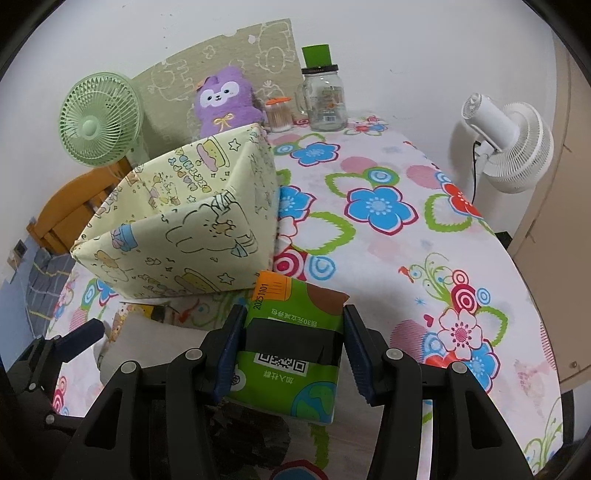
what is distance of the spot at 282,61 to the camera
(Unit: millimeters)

Roughly 395 mm.

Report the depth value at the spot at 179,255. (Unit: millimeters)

Its depth is about 155 mm.

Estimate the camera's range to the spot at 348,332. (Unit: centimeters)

10.0 cm from the camera.

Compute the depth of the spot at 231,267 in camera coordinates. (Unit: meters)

Somewhere near 0.170 m.

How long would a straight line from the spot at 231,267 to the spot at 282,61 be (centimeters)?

51.6 cm

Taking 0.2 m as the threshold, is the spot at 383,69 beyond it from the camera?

yes

